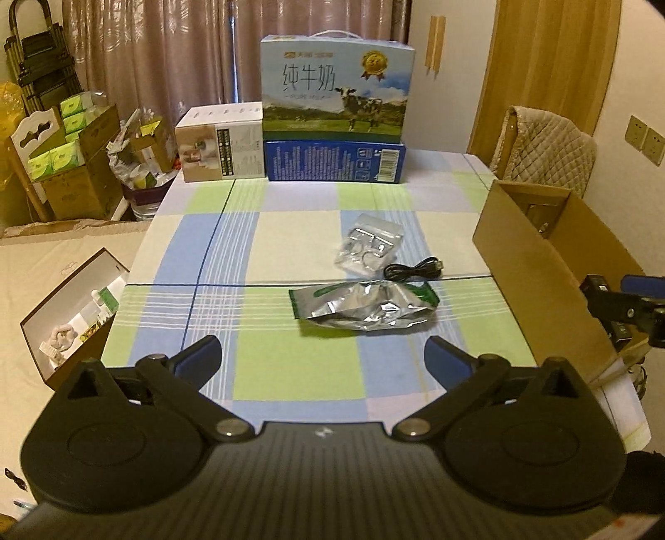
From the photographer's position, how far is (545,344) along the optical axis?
32.0cm

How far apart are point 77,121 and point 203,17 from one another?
29.93 inches

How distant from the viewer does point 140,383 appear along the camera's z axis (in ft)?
0.255

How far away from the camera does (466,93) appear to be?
743 mm

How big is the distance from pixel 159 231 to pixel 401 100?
500mm

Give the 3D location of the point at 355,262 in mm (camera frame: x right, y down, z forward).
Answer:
(46, -2, 457)

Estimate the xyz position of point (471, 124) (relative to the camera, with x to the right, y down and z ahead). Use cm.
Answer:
(41.8, -39.7, 74.8)

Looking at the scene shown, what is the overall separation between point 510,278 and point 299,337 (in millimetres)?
319

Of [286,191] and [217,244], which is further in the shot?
[286,191]

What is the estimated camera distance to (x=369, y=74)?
470mm

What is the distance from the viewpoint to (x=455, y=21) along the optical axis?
0.701 metres

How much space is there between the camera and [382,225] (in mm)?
486

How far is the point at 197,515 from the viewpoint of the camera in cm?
3.5

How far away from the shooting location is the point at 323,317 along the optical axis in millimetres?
357

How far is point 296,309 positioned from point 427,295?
0.167 meters

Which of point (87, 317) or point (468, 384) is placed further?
point (87, 317)

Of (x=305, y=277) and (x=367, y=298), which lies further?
(x=305, y=277)

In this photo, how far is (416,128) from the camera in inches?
47.61

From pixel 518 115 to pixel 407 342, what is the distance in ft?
2.281

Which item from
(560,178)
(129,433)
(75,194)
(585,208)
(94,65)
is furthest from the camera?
(94,65)

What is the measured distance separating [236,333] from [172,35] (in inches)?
61.01

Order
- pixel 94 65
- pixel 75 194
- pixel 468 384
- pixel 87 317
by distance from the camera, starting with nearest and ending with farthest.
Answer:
pixel 468 384 < pixel 87 317 < pixel 75 194 < pixel 94 65

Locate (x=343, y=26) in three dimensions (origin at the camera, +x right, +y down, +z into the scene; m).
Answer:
(0.090, -1.108, 1.135)
